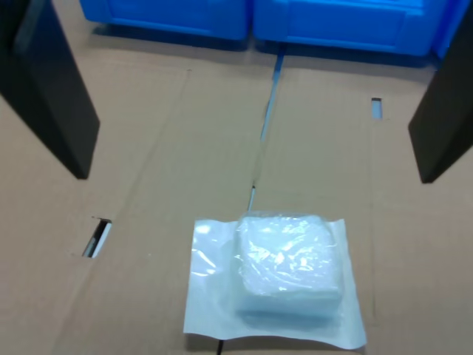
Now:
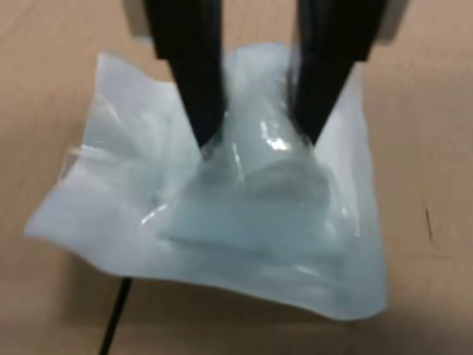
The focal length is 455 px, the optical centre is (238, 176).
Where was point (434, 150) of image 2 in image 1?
[382, 265]
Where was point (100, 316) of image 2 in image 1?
[214, 344]
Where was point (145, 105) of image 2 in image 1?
[229, 232]
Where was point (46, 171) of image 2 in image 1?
[179, 266]
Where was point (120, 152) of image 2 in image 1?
[219, 261]
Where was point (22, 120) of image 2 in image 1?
[162, 233]
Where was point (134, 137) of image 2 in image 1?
[225, 252]
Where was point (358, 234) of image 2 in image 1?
[335, 313]
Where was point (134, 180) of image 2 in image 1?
[226, 277]
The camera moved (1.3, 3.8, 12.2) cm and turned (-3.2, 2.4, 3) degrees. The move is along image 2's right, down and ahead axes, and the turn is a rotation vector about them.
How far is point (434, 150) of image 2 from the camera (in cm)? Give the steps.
Match in image 1: (382, 265)
Lens distortion: small
With the camera's turn undone = (382, 265) rotated by (3.2, -2.4, -3) degrees = (364, 231)
Disparity in y = 231 - 150 = 81 px
Pixels from centre = 231 - 176 = 55 px
Depth = (focal length × move down - pixels from centre × move ahead) / disparity = (455 × 3.8 - 55 × 12.2) / 81 = (1729 - 671) / 81 = 1058 / 81 = 13.1 cm
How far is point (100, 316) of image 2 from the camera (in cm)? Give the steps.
Match in image 1: (214, 344)
Lens distortion: small
With the camera's turn undone = (214, 344) rotated by (3.2, -2.4, -3) degrees = (204, 318)
Disparity in x = 204 - 100 = 104 px
Pixels from centre = 204 - 238 = -34 px
Depth = (focal length × move right - pixels from centre × move ahead) / disparity = (455 × 1.3 - (-34) × 12.2) / 104 = (591.5 - (-414.8)) / 104 = 1006.3 / 104 = 9.7 cm
